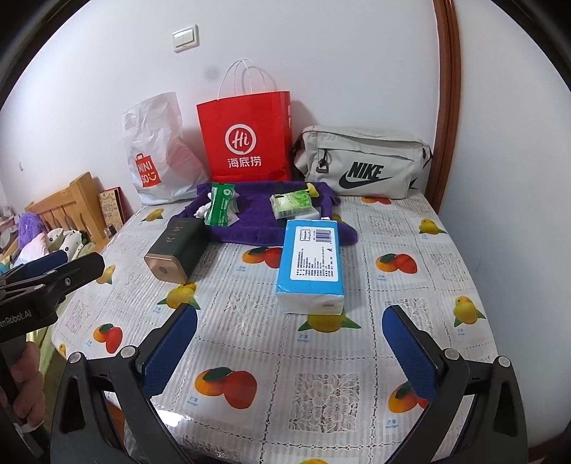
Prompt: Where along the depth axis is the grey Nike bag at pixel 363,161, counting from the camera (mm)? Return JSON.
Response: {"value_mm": 503}

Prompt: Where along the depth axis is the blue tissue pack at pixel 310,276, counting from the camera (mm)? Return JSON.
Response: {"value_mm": 289}

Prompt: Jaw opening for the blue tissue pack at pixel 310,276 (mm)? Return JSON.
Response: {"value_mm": 85}

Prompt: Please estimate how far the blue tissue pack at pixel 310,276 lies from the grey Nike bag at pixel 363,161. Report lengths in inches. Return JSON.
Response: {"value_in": 14.3}

